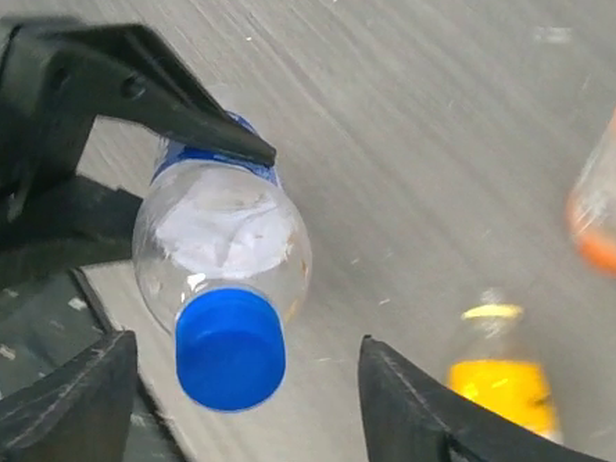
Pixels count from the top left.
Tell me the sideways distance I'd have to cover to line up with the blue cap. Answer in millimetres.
left by 4
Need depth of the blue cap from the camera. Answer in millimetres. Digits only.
157
